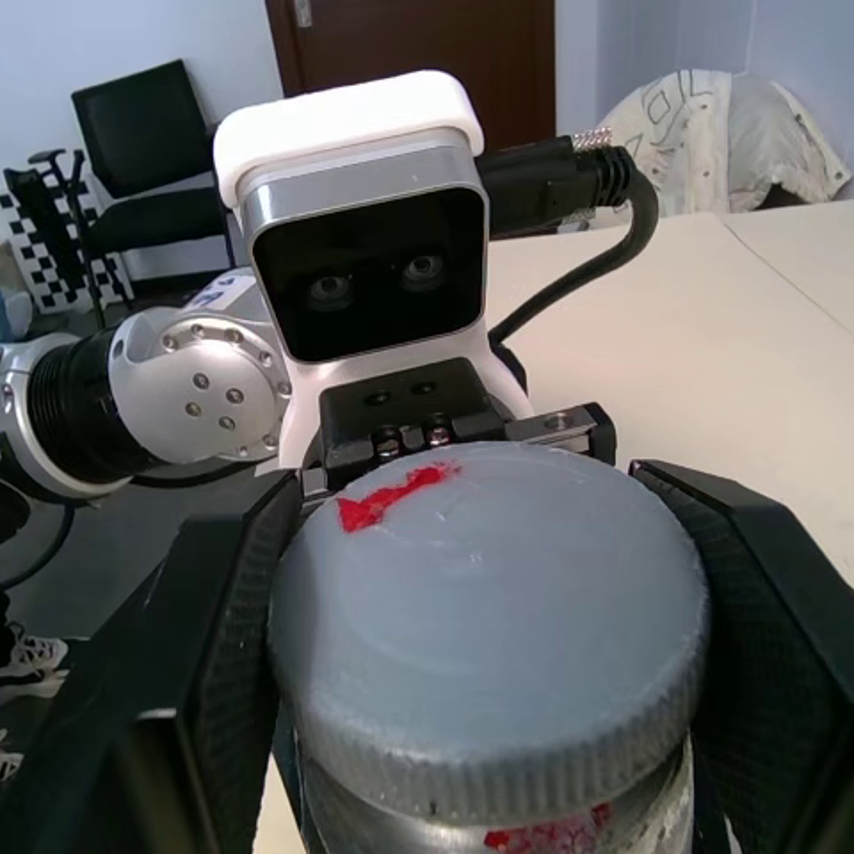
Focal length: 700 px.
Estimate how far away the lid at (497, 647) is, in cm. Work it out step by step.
Actual span: about 4.4 cm
Edge pixels: (271, 647), (707, 647)
Apparent span = 707 - 271 = 436 px
Distance = focal length * actual span / apparent span = 700 * 4.4 / 436 = 7.1 cm
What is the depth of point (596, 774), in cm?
6.1
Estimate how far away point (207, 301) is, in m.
0.245
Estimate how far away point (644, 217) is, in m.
0.162
